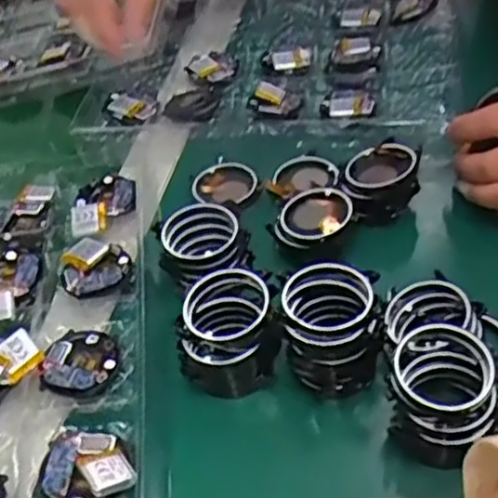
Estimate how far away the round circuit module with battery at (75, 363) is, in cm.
38.4
